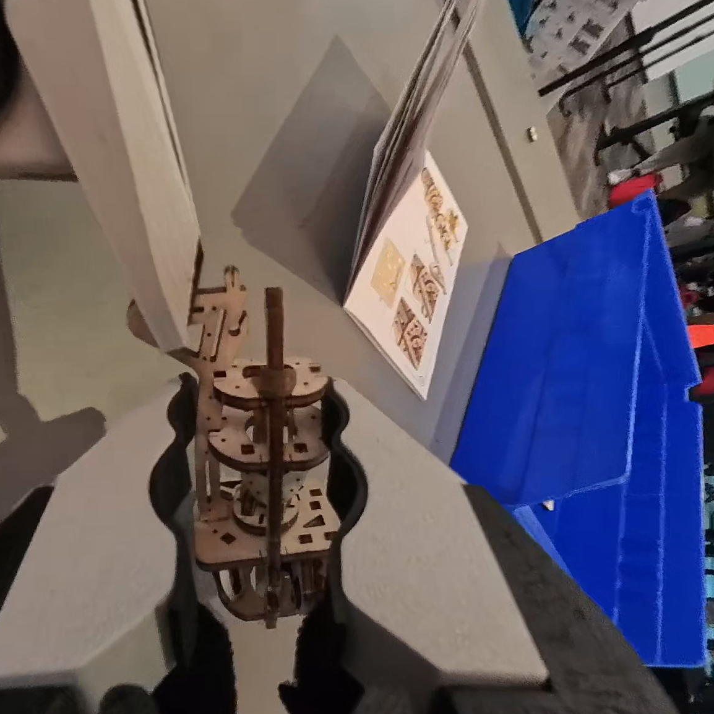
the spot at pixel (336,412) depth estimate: 12.0 centimeters.
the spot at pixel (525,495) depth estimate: 28.7 centimeters.
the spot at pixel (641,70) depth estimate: 512.4 centimeters.
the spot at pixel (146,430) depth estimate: 10.1 centimeters.
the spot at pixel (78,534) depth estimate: 7.2 centimeters.
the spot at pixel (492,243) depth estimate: 47.4 centimeters.
